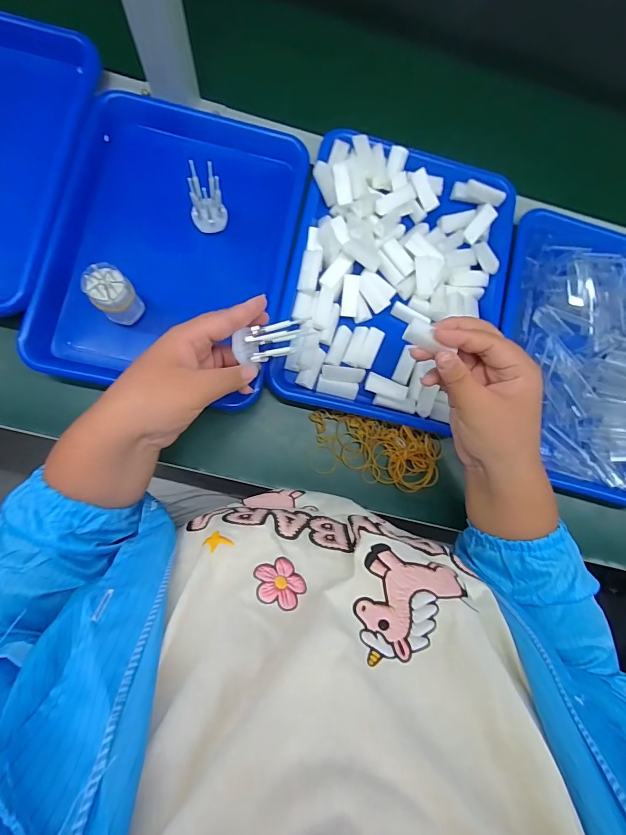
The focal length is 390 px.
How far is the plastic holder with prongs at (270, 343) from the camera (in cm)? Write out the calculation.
Opposite edges: (231, 347), (319, 331)
Real span ~ 8.3 cm
Apparent span = sqrt((319 - 231)**2 + (347 - 331)**2) = 89 px
Depth = focal length * real span / apparent span = 390 * 8.3 / 89 = 36.4 cm
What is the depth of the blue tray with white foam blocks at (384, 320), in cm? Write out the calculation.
Opposite edges: (426, 153), (363, 417)
Real span ~ 31.6 cm
Apparent span = sqrt((426 - 363)**2 + (417 - 153)**2) = 271 px
Depth = focal length * real span / apparent span = 390 * 31.6 / 271 = 45.5 cm
